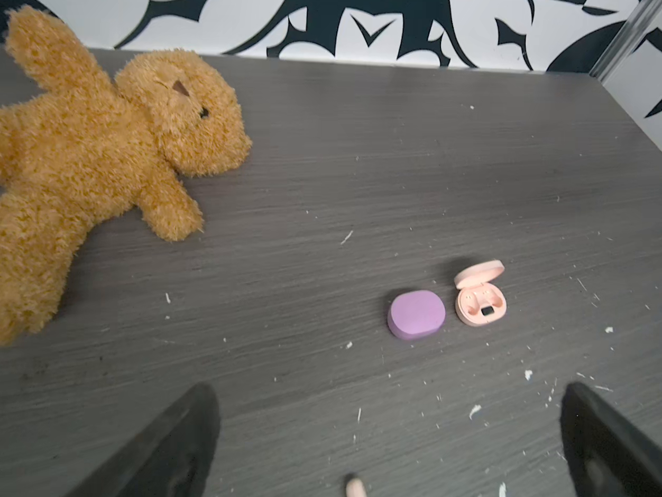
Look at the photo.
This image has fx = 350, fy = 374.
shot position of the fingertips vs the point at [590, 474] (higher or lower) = higher
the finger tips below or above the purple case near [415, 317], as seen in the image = below
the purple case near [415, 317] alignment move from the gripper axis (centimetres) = 3.5 right, then 16.9 down
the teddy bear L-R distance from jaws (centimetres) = 26.5 left
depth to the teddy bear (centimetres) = 31.9
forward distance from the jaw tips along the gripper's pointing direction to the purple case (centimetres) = 21.0
